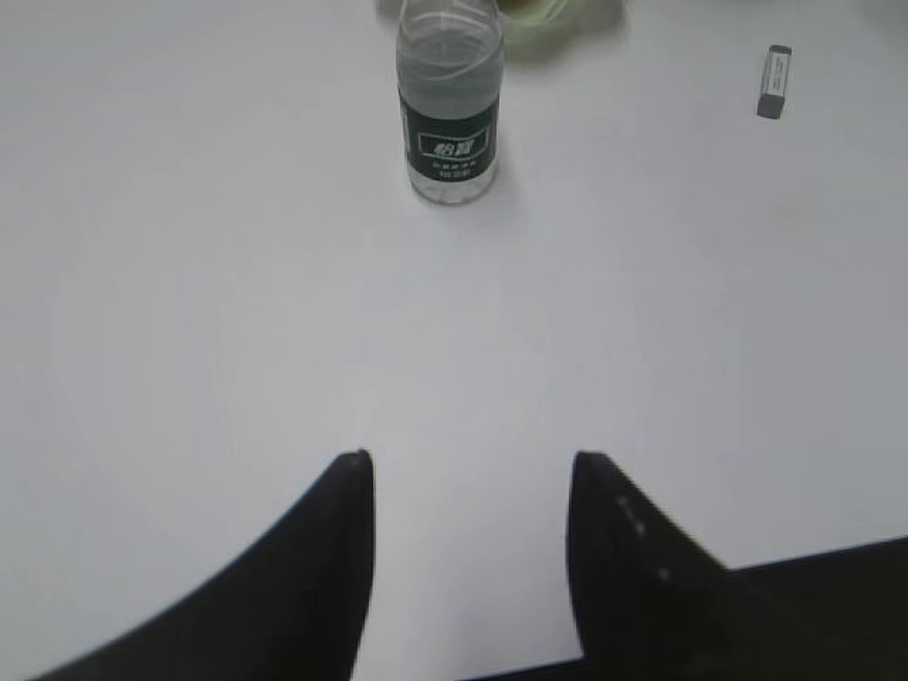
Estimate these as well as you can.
Q: in the gripper's frame, how should the end effector translate to align with the bottle at (449, 39)?
(a) left: 0.3 in / down: 3.1 in (b) left: 0.3 in / up: 3.1 in
b
How far should I advance the hand so its fingertips are level with the bottle at (449, 39)?
(a) 24.4 in (b) 5.1 in (c) 11.2 in (d) 2.3 in
c
